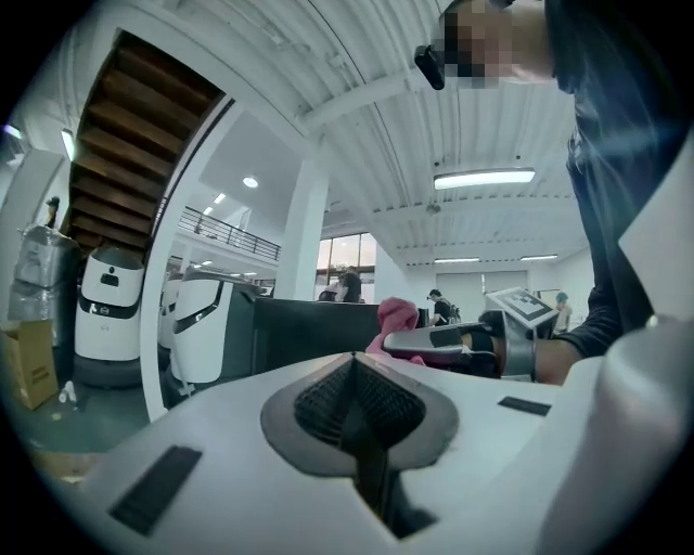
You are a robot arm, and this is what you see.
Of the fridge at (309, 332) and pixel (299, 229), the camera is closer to the fridge at (309, 332).
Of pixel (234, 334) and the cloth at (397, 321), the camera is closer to the cloth at (397, 321).
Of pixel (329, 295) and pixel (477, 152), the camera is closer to pixel (477, 152).
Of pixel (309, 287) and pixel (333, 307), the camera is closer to pixel (333, 307).
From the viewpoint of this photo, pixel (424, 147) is 1.47 metres away.
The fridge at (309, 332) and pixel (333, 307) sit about 0.07 metres from each other.
